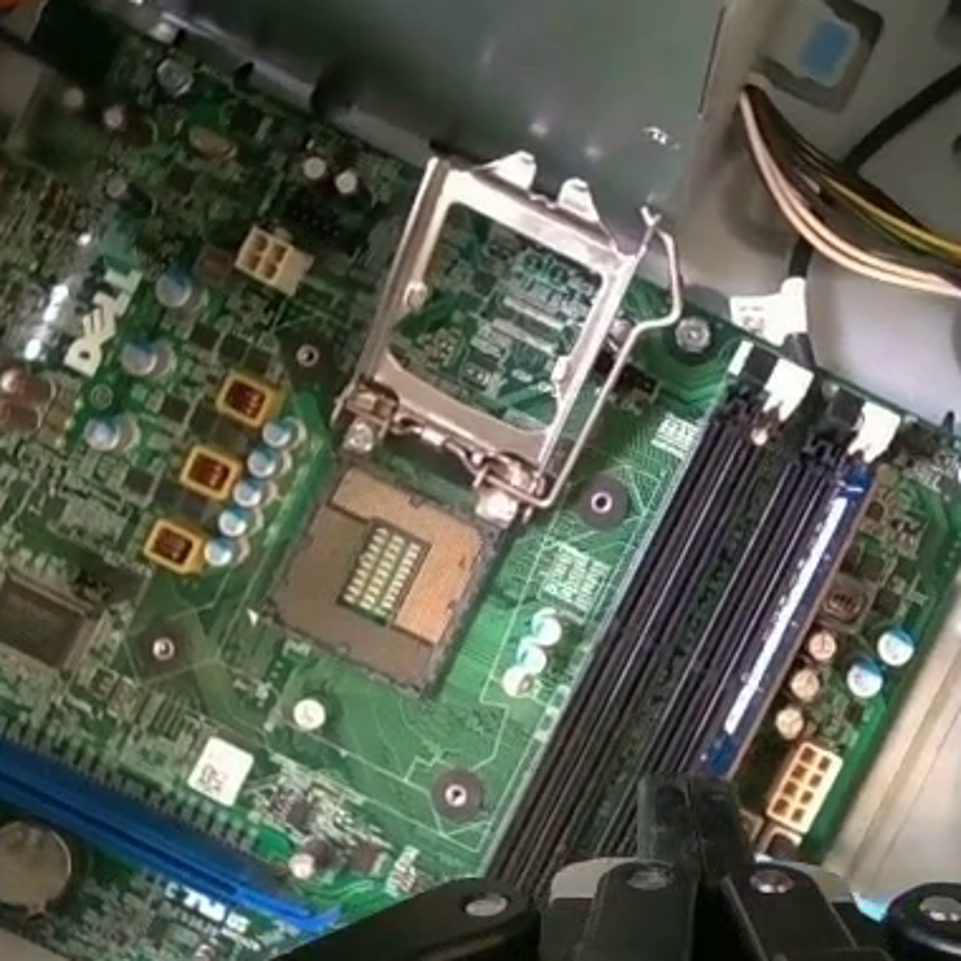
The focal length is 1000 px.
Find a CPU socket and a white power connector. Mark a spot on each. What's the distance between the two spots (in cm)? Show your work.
CPU socket: pixel (385, 560), depth ≈ 22.6 cm
White power connector: pixel (800, 777), depth ≈ 21.8 cm
Difference in the image plane ≈ 10.4 cm
Depth difference = 22.6 - 21.8 = 0.8 cm
Straight-line distance = √(difference in the image plane² + depth difference²) = √(10.4² + 0.8²) = 10.4 cm
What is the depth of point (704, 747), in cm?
21.8
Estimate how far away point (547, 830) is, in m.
0.223
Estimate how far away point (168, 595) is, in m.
0.227
